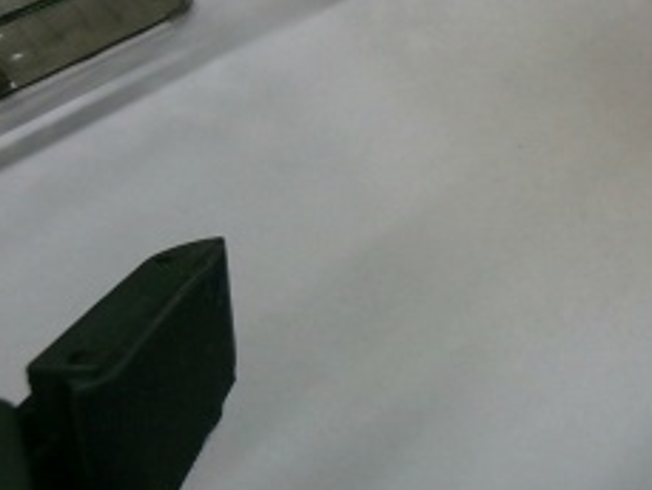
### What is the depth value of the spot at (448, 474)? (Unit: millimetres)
180

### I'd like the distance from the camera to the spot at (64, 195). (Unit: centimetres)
21.2

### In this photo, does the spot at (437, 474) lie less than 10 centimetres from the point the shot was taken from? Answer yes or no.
No.

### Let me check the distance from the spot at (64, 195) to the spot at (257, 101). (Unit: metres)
0.072

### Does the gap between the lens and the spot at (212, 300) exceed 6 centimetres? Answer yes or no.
Yes.

